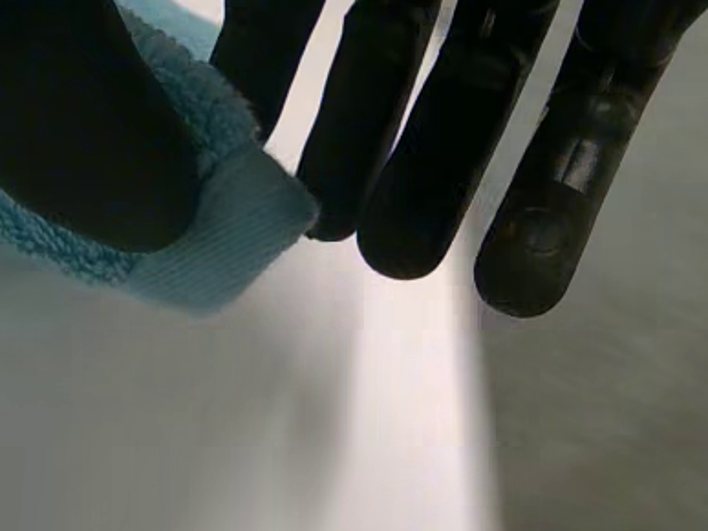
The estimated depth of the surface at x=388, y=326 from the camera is 251 millimeters.
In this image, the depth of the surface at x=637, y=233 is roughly 747 millimeters.
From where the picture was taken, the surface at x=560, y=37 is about 647 millimeters away.
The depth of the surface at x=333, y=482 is 187 millimeters.
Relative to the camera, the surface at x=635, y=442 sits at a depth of 899 millimeters.
